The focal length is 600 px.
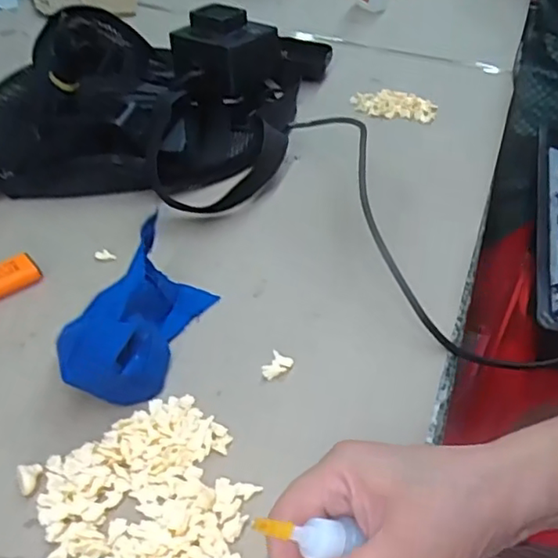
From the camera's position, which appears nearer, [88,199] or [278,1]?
[88,199]

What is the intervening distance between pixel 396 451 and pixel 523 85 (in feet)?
2.93

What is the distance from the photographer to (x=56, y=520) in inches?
12.37

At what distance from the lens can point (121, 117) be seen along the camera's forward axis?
516 mm

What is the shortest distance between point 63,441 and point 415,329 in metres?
0.22

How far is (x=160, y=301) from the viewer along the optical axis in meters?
0.40

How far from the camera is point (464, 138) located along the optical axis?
0.58 m

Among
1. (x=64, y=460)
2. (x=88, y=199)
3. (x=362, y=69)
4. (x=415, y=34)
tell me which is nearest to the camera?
(x=64, y=460)

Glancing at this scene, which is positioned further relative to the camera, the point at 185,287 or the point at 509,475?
the point at 185,287

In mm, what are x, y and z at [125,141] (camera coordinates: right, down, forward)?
(-120, -111, 508)

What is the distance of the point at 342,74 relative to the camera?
0.65 meters

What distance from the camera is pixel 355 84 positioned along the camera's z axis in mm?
644

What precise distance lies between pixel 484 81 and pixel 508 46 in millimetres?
107

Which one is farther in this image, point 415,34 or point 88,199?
point 415,34

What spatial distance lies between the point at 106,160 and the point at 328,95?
24.4 centimetres

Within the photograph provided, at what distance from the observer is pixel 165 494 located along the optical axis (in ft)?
1.06

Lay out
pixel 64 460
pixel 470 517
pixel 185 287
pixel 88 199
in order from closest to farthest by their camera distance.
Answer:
pixel 470 517 → pixel 64 460 → pixel 185 287 → pixel 88 199

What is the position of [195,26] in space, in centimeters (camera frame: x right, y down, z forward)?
(-7.5, -23.5, 57.3)

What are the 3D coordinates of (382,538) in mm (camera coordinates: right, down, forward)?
(41, 101, 235)

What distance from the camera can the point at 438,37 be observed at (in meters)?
0.74

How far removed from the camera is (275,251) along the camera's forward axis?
1.495ft

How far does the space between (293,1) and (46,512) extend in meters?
0.78

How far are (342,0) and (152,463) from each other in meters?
0.75
